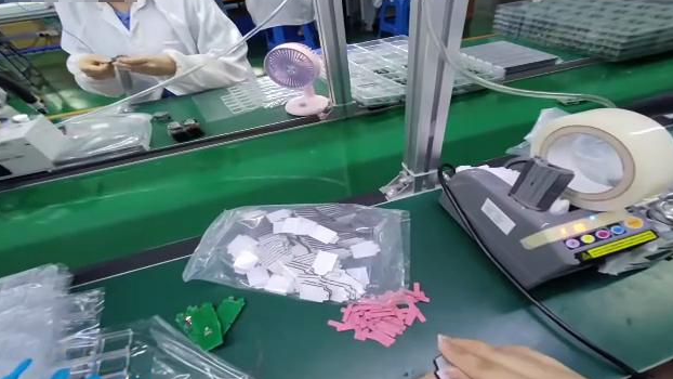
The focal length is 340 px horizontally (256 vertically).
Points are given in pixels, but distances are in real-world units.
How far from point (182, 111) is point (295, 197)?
45.1 cm

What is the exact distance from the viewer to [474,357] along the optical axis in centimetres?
22.5

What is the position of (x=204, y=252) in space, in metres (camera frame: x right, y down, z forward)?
(-0.165, 0.105, 0.437)

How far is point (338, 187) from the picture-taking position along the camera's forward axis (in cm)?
102.8

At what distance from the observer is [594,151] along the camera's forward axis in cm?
35.8

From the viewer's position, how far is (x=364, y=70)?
939 millimetres

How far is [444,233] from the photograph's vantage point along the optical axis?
19.25 inches

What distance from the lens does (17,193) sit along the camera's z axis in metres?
0.694

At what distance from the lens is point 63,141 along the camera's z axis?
771 mm

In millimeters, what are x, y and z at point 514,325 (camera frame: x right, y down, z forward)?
(201, 204, 385)

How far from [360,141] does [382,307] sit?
0.609 meters

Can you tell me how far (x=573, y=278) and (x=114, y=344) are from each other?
0.554 metres

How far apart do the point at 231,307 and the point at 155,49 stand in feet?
3.158

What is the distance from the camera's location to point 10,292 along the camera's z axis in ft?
1.350

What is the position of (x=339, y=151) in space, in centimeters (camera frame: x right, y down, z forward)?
(0.9, -13.5, 90.9)

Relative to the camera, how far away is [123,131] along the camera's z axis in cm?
82.4

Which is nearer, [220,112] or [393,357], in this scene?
[393,357]

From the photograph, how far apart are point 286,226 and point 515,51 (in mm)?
1002

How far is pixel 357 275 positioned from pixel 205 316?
0.627 feet
